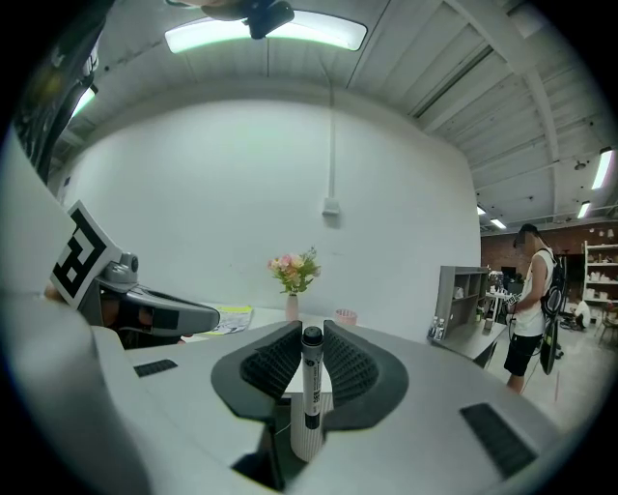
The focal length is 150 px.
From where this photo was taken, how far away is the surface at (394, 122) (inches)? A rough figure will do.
39 inches

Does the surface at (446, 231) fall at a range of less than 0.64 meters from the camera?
no

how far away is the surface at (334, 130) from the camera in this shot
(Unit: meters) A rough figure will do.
0.87 meters

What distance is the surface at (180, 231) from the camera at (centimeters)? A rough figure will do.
68 centimeters

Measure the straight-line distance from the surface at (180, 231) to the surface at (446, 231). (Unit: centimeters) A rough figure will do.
205 centimeters

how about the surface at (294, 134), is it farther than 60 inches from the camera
no

